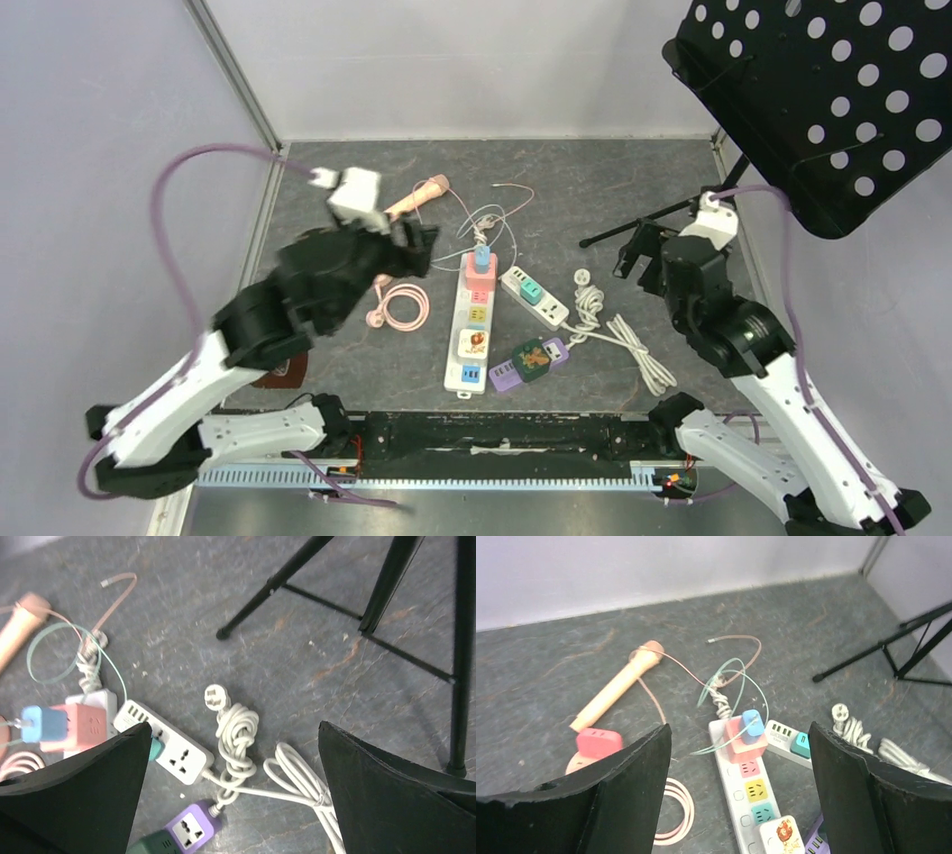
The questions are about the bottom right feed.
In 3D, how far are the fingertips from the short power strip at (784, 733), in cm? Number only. 41.1
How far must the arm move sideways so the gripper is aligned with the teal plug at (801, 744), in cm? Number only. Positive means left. -9.9
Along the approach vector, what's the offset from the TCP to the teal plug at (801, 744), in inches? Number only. 6.7
